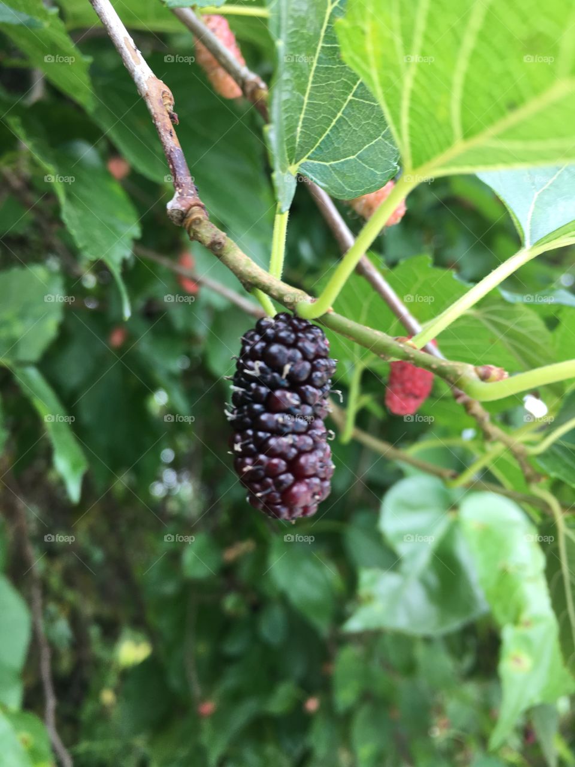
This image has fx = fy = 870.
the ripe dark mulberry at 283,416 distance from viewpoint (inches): 4.4
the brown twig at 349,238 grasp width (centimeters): 0.3
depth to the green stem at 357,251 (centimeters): 10.3
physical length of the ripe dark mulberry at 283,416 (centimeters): 2.7
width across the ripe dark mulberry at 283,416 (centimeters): 1.3
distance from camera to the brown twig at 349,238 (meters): 0.142
